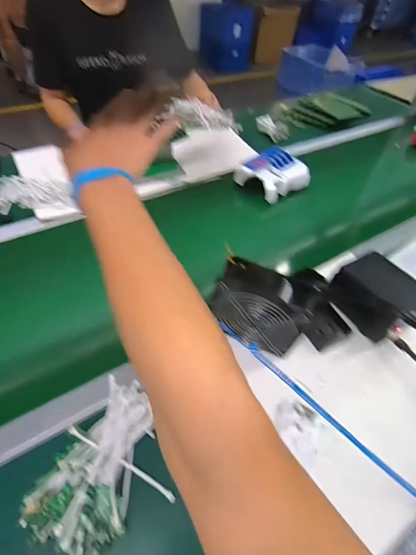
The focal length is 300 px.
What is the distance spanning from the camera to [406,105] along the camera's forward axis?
113.3 cm

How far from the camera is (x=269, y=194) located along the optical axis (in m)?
0.779

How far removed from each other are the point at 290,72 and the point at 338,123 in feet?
3.997

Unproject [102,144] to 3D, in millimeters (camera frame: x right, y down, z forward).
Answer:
(-112, -141, 320)

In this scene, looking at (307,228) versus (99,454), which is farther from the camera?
(307,228)

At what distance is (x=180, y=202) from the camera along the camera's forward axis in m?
0.753

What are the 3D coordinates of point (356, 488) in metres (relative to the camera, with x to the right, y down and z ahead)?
(0.195, 0.276, 0.395)

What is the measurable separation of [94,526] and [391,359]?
0.513 metres

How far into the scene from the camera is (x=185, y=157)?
3.396ft

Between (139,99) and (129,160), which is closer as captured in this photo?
(129,160)

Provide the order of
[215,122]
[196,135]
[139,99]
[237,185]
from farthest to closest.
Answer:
1. [196,135]
2. [237,185]
3. [215,122]
4. [139,99]

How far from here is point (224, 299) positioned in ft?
1.534

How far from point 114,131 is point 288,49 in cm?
259.1

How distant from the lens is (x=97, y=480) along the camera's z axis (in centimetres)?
37.0

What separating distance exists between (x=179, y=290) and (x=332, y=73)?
2175 mm

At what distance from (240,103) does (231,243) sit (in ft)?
5.387

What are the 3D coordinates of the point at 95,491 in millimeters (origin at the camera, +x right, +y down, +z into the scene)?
(-134, 256, 361)

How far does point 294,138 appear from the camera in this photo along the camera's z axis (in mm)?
1068

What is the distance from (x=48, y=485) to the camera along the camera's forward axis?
1.209 ft

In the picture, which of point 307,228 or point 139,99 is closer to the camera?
point 139,99

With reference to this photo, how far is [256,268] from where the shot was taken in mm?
459

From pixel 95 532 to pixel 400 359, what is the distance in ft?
1.704

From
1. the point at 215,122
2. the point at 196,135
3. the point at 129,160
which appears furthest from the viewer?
the point at 196,135
